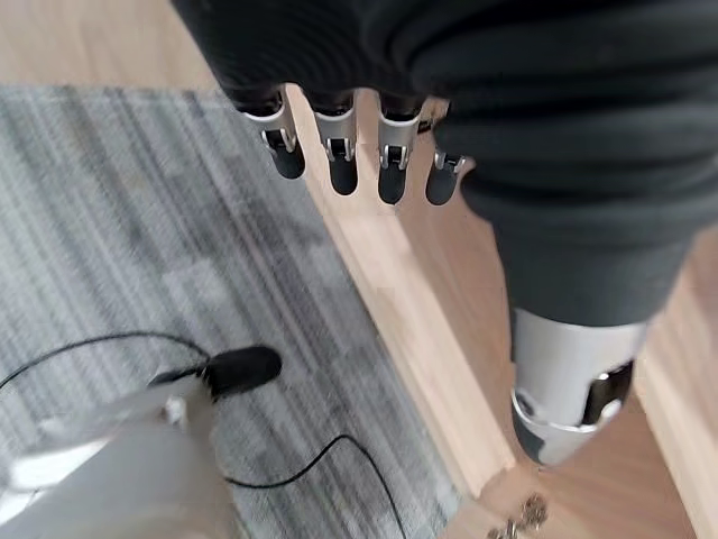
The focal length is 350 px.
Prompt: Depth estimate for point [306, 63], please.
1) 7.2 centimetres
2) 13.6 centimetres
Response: 1

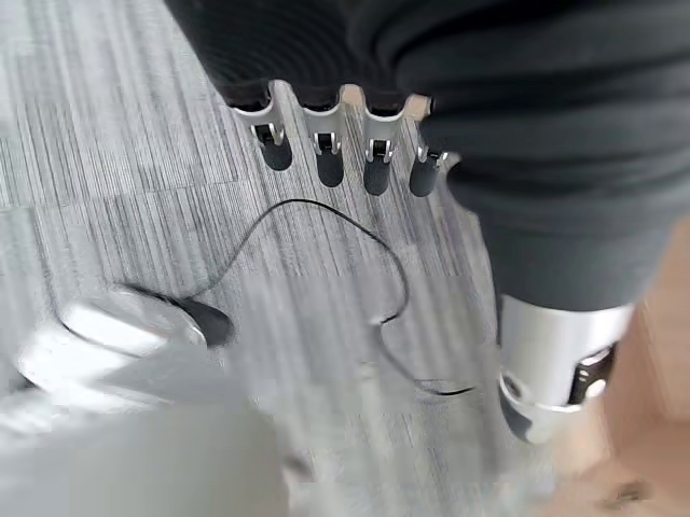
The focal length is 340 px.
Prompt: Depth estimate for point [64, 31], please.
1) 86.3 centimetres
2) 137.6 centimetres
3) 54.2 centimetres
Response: 3

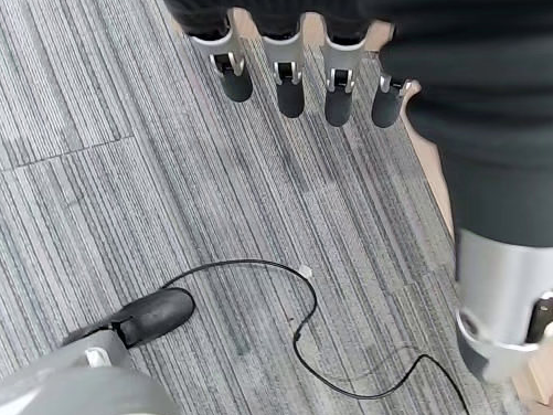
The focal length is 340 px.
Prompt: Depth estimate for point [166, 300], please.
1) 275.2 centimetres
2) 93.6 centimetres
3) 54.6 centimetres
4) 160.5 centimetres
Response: 3

